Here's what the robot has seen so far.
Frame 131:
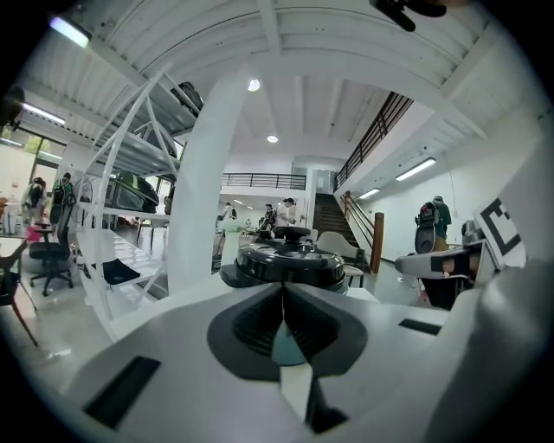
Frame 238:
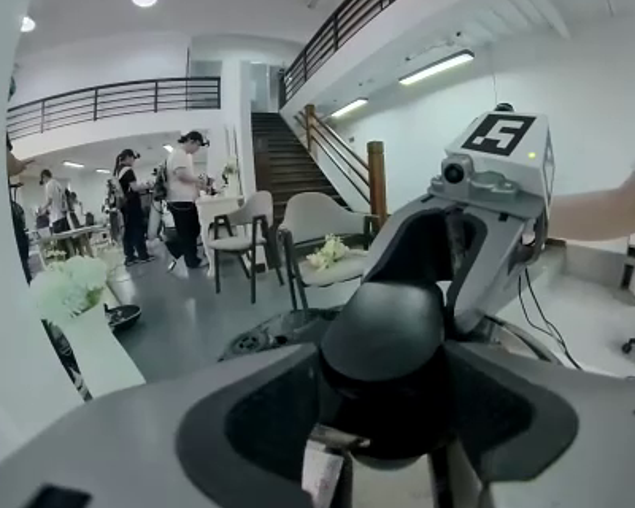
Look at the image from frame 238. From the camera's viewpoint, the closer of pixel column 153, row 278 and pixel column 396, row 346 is pixel column 396, row 346.
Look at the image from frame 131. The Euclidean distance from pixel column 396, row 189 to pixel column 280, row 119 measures 551 centimeters.
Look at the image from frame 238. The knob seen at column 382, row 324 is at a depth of 11 centimeters.
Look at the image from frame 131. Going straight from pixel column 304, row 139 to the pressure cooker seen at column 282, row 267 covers 768 centimeters.
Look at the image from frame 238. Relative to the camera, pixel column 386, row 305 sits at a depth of 12 centimeters.
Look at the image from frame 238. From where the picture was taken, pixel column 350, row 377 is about 9 centimeters away.
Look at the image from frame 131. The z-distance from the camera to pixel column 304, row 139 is 633 centimeters.
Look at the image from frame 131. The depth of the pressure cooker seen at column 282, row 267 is 17 centimeters.
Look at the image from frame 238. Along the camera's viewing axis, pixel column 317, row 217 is 132 centimeters out.
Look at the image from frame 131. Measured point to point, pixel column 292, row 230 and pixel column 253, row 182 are 685 centimeters apart.
